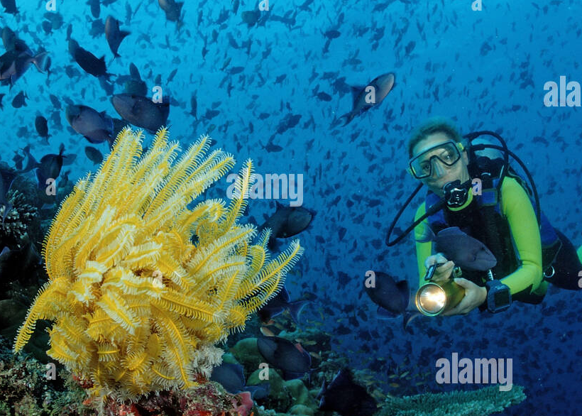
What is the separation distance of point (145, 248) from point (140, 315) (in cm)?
40

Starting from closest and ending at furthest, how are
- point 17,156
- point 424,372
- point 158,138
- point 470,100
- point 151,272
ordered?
point 151,272
point 158,138
point 17,156
point 424,372
point 470,100

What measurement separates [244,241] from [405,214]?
1503 cm

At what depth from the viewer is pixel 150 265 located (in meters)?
2.78

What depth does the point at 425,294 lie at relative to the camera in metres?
4.45

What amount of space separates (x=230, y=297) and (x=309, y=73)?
16916 mm

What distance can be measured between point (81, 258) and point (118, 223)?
32 centimetres

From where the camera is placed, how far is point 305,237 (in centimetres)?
1639

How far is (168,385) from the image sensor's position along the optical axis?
3.04 metres

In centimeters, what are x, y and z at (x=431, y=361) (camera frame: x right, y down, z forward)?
(323, 354, 1193)

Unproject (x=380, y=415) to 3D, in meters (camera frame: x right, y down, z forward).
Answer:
(1.06, 2.49, 6.16)

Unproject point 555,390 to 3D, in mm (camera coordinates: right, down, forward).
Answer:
(8778, 6076, 17449)

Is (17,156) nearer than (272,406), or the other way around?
(272,406)

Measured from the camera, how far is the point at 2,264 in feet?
12.4

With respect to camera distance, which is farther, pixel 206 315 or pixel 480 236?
pixel 480 236

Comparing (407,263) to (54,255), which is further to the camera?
(407,263)

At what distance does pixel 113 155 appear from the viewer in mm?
3316

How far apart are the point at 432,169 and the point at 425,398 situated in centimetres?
302

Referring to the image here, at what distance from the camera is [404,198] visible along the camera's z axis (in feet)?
52.9

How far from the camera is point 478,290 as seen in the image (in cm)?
488

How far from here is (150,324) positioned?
2.90 metres

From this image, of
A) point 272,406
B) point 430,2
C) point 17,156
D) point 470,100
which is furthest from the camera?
point 470,100

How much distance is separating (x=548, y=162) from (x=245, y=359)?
17.7 metres
